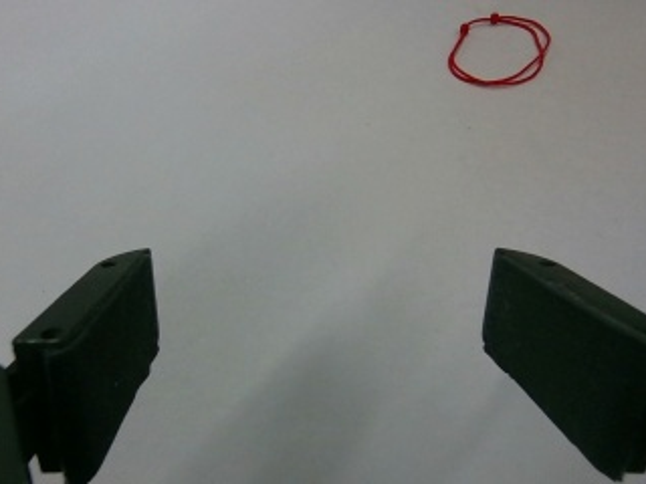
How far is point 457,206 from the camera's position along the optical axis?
0.18m

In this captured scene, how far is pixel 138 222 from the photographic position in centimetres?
17.8

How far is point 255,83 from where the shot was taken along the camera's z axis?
0.23 m

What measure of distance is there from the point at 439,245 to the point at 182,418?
0.11m

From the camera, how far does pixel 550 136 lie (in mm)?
197

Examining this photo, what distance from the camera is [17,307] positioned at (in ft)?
0.51

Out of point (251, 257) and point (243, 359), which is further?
point (251, 257)

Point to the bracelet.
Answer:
(501, 45)

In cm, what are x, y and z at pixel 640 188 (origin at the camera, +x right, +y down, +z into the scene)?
(12.2, -2.1, 18.0)

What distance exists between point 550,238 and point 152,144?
0.17 m

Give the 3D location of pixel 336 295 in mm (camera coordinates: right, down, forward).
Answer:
(4, 19, 157)

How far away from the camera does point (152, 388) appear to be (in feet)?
0.46

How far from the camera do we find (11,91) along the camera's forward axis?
0.762 feet

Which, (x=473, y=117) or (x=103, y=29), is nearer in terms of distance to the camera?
(x=473, y=117)

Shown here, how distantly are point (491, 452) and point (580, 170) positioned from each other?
0.12m

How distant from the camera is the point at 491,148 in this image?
195 mm

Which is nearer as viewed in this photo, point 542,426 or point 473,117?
point 542,426

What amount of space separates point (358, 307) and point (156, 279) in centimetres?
7.7
